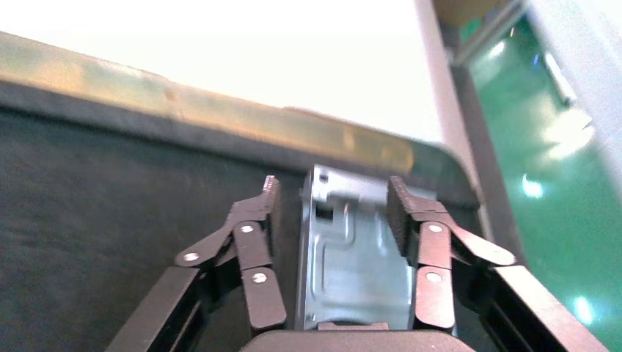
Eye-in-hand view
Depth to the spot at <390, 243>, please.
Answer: Approximately 23.3 centimetres
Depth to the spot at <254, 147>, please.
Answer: Approximately 23.5 centimetres
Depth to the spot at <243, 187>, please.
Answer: Approximately 22.5 centimetres
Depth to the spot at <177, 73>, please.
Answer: Approximately 28.1 centimetres
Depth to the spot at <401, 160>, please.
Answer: Approximately 29.0 centimetres
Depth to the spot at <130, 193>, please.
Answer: Approximately 19.3 centimetres
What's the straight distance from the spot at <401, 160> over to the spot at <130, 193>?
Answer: Approximately 21.6 centimetres
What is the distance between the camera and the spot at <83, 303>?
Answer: Approximately 16.0 centimetres
